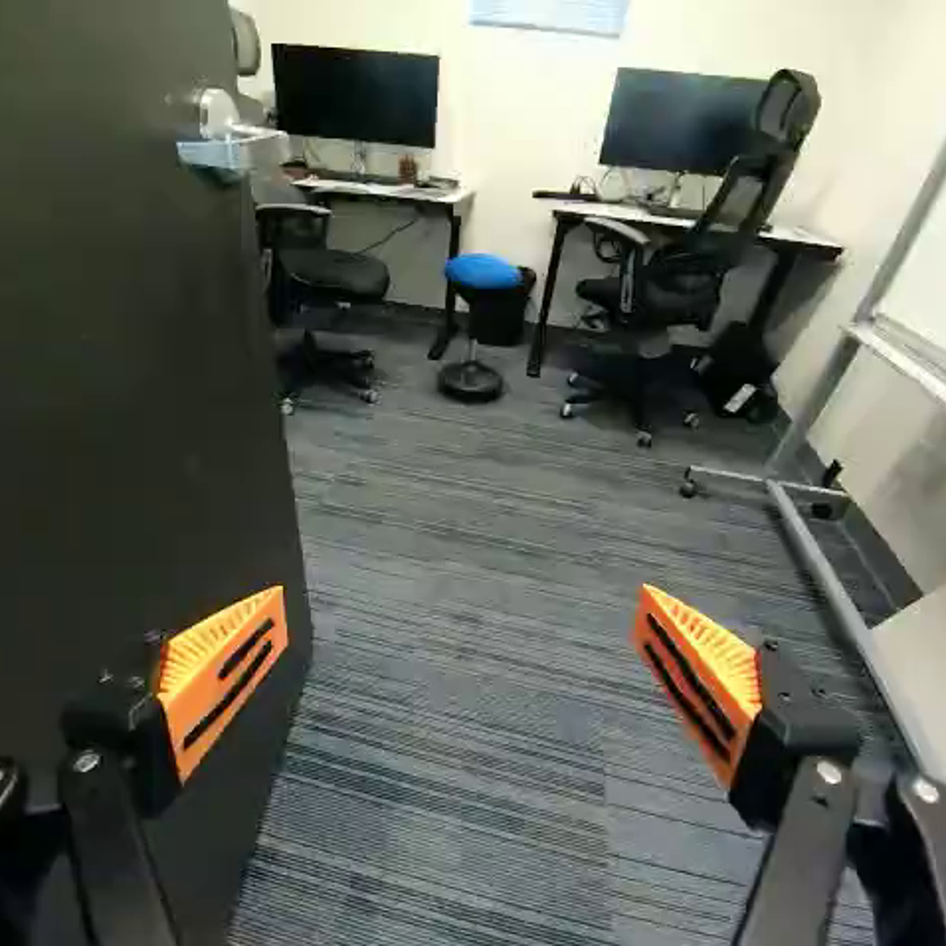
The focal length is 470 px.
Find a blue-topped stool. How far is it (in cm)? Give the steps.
Position in the image: (497, 287)
Endpoints: (483, 400), (491, 255)
Size in pixels = √((491 - 483)² + (400 - 255)²) = 145 px
Real size ≈ 60.2 cm
Distance from the camera = focal length × real size / size in pixels = 470 × 60.2 / 145 = 195.1 cm
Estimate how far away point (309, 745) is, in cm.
96.4
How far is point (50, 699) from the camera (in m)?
0.32
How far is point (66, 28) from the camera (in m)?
0.27
